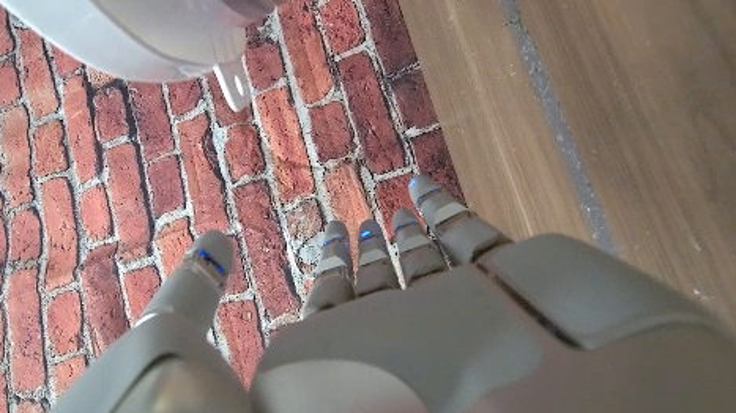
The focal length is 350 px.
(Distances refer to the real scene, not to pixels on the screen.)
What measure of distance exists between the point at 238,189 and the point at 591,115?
1.449 feet

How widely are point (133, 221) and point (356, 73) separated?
41.6cm

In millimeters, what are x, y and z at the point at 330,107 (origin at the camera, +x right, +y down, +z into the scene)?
(-61, -139, 534)

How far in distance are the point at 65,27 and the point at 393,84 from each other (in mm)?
482

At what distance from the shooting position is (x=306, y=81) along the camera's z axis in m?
0.545

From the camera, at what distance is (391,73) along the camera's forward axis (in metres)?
0.538

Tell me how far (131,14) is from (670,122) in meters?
0.210

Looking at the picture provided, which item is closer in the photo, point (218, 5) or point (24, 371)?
point (218, 5)

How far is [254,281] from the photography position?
50.4 cm

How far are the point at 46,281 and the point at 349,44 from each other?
598 mm

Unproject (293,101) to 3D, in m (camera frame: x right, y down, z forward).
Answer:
(-0.119, -0.152, 0.541)

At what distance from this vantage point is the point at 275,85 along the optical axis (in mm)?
547

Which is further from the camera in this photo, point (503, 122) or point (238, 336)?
point (238, 336)

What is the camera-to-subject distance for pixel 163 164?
20.75 inches

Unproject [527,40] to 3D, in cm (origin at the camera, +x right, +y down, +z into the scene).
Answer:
(10.4, -10.2, 25.3)

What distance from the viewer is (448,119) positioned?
468mm

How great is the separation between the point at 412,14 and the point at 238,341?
1.617 feet

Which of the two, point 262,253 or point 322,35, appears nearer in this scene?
point 262,253

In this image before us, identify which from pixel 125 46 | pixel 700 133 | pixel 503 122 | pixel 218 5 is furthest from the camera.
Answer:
pixel 503 122

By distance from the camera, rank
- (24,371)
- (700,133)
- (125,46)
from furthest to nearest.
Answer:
(24,371)
(700,133)
(125,46)

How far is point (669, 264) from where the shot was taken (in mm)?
196

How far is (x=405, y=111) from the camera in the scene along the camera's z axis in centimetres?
52.7

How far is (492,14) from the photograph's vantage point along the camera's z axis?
0.286 meters
